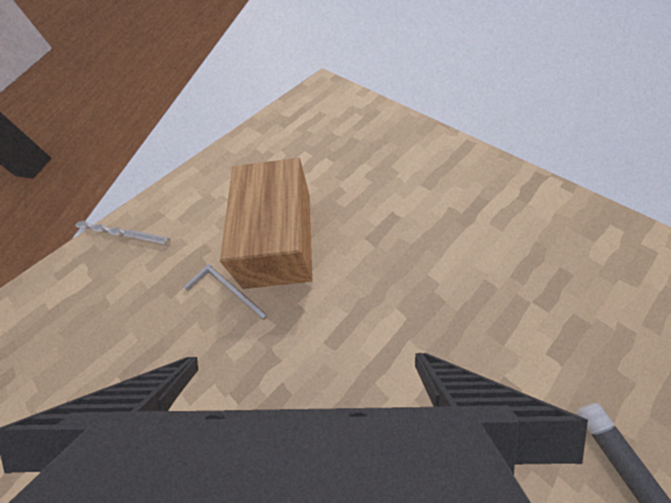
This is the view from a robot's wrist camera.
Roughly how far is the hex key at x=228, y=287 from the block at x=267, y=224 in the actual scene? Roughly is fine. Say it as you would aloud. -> five centimetres
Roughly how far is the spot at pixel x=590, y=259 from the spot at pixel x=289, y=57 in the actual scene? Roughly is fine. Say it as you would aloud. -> thirty-one centimetres
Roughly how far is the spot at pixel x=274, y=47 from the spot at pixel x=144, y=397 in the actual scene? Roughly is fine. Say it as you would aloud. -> thirty-six centimetres
